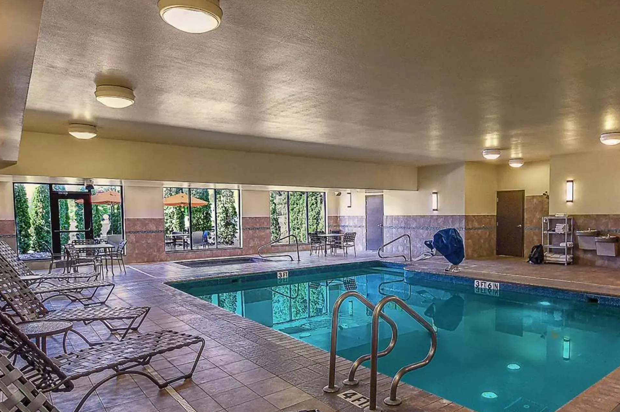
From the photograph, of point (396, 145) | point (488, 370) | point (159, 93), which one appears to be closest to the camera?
point (488, 370)

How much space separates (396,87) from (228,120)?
2776 millimetres

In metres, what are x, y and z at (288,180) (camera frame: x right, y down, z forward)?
(-0.42, -0.53, 10.28)

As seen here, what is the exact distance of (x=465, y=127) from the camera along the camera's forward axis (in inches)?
270

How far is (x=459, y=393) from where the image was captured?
155 inches

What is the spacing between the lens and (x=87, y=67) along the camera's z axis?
175 inches

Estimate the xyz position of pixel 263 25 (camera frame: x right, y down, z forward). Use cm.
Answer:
(-30, -125, 336)

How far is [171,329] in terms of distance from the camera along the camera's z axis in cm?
532

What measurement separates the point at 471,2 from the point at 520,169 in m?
10.1

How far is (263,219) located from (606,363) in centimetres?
1135

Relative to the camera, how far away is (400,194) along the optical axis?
43.8 feet

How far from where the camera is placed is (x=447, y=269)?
960 centimetres

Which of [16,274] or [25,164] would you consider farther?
[25,164]

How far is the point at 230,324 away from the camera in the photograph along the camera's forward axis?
541cm

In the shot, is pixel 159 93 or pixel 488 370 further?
pixel 159 93

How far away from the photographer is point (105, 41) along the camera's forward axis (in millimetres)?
3765

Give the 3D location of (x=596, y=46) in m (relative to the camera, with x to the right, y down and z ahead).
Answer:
(2.27, -1.26, 3.45)

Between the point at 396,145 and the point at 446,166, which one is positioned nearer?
the point at 396,145

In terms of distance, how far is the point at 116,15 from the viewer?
10.8ft

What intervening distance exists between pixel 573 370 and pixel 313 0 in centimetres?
424

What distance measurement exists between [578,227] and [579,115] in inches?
191

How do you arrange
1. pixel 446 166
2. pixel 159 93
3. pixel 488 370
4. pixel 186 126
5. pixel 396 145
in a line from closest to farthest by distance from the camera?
1. pixel 488 370
2. pixel 159 93
3. pixel 186 126
4. pixel 396 145
5. pixel 446 166

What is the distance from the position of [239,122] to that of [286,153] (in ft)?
10.6
